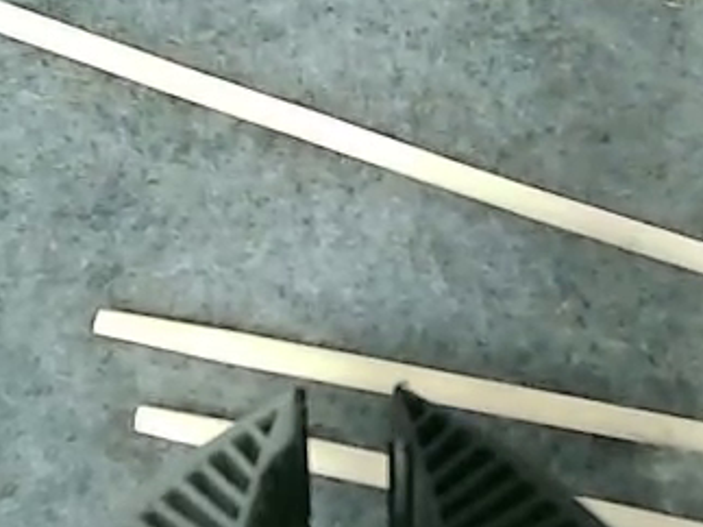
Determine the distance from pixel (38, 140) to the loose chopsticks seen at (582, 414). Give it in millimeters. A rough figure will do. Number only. 104
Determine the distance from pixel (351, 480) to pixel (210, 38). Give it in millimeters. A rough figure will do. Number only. 82
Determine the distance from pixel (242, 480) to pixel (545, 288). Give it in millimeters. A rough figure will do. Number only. 74
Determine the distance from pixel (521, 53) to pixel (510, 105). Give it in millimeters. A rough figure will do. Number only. 11
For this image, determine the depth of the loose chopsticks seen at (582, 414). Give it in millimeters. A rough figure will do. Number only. 161
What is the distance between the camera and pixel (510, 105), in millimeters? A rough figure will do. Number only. 176
